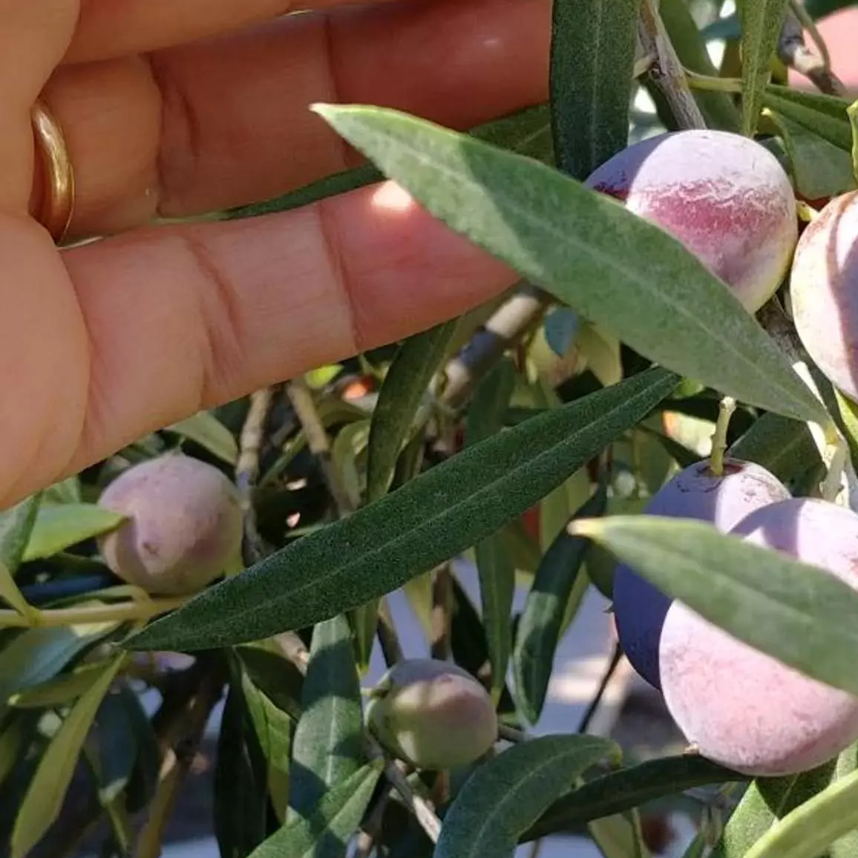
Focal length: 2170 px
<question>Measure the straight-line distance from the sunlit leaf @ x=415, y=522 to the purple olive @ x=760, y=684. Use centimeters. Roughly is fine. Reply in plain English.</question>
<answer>Somewhere around 4 cm.</answer>
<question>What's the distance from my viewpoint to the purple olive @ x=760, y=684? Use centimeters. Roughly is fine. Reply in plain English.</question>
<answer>14 cm or so.</answer>
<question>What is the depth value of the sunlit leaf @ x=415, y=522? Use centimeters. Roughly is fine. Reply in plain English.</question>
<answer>The sunlit leaf @ x=415, y=522 sits about 17 cm away.</answer>
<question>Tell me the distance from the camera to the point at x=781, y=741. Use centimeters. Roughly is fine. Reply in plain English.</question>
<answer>Looks like 15 cm.</answer>
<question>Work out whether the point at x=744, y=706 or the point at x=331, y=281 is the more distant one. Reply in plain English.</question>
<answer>That would be the point at x=331, y=281.</answer>
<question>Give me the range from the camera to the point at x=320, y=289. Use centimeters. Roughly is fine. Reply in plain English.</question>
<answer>Its depth is about 21 cm.</answer>
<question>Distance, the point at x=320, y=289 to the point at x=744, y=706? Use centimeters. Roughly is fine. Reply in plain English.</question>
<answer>8 cm</answer>
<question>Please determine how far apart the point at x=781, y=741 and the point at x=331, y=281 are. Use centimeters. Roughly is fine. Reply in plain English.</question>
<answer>It comes to 8 cm.</answer>
